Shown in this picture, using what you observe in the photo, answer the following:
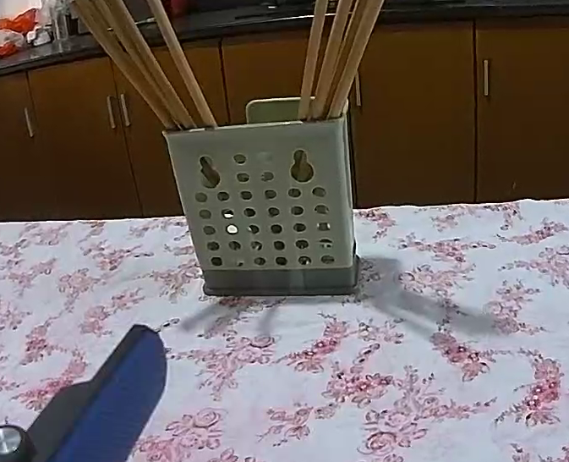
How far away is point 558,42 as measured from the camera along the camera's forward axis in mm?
1307

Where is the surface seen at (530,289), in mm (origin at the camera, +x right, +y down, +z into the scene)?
(191, 49, 374)

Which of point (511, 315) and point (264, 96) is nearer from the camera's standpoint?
point (511, 315)

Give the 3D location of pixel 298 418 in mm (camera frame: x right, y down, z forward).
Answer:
(5, 112, 299)

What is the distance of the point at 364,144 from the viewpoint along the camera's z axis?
1.563 metres

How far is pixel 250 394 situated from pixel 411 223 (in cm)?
25.5

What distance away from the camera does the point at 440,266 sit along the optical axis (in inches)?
16.74

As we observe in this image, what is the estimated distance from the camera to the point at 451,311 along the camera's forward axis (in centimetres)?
37.0

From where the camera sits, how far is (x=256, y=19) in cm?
147.5

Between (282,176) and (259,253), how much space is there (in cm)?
7.0

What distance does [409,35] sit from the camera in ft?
4.568

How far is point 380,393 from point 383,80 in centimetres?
129.8

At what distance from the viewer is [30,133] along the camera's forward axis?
175.4 centimetres

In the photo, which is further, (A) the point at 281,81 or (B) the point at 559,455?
(A) the point at 281,81

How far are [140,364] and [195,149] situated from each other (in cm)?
27.2

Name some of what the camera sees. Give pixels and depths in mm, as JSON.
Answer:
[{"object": "floral tablecloth", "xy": [470, 397], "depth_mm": 289}, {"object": "pale green perforated utensil holder", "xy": [271, 211], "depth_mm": 390}]

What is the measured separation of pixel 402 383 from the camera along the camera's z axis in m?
0.311

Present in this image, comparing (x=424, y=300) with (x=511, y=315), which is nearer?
(x=511, y=315)
